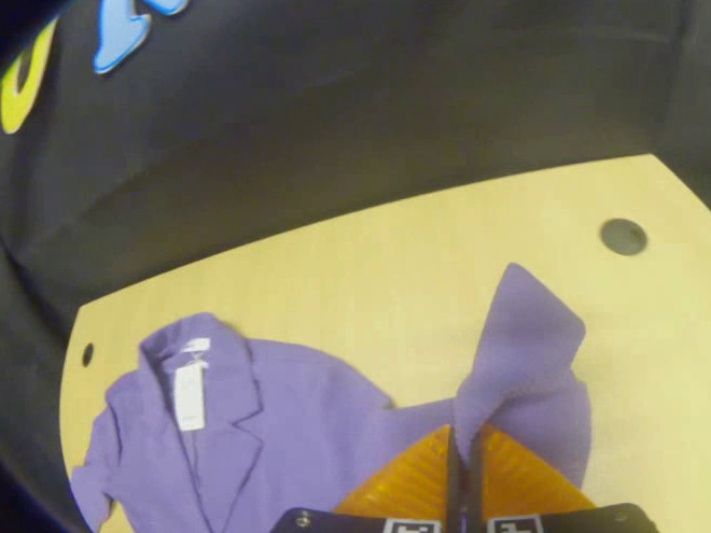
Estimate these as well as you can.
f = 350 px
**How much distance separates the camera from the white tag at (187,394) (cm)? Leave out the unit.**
35.8

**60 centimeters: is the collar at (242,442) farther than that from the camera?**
no

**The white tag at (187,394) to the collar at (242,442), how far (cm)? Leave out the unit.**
12.9

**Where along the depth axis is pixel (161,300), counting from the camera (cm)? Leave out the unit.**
54.1

